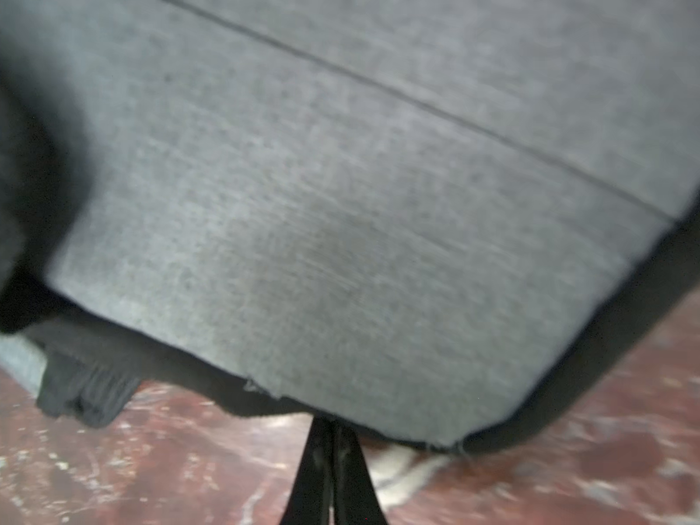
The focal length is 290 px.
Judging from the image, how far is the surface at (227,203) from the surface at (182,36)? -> 3.2 centimetres
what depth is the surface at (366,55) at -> 5.8 centimetres
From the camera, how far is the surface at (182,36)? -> 5.8 centimetres
